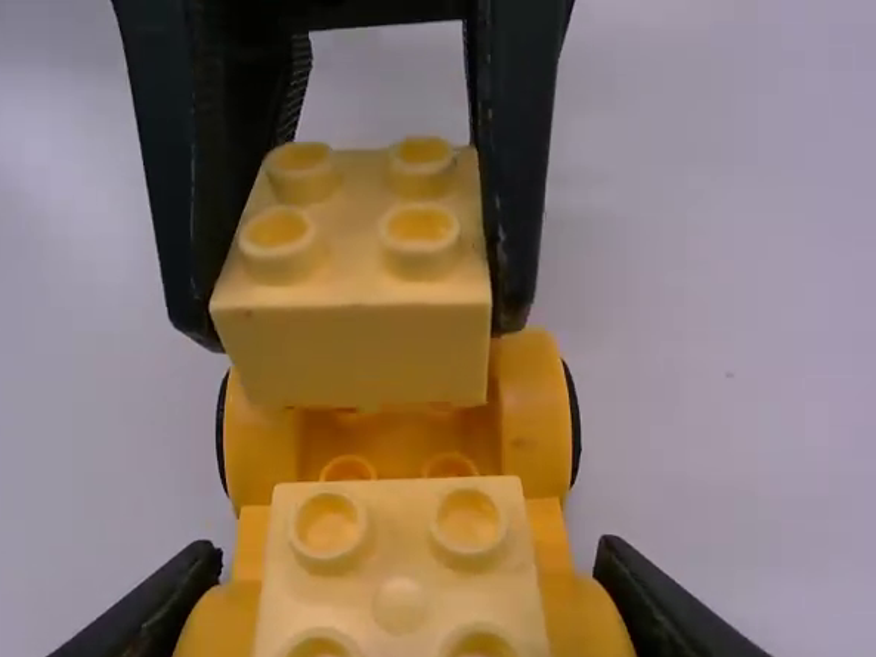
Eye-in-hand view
Please give the three-axis offset from the jaws to the plain yellow plastic block at (x=352, y=298). Give it in cm. Use a full sentence.
Your fingertips get to the plain yellow plastic block at (x=352, y=298) if you move the hand 0.7 centimetres to the left, 5.0 centimetres up and 0.6 centimetres back.
